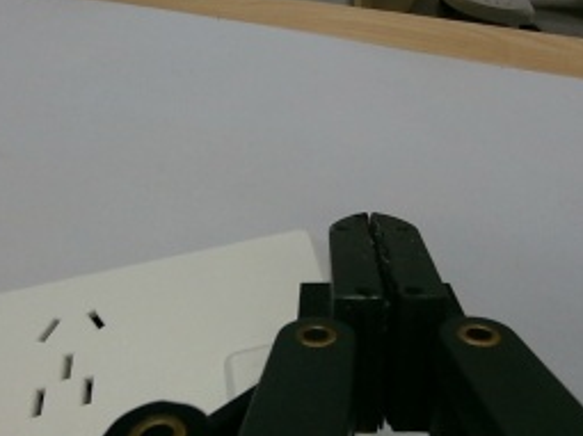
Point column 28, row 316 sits 16 cm from the camera.
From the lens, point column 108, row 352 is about 14 cm away.
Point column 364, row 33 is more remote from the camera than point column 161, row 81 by 6 cm.
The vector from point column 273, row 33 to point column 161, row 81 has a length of 8 cm.
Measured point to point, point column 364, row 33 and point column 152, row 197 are 22 cm apart.
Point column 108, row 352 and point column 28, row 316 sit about 3 cm from each other.
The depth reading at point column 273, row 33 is 34 cm.
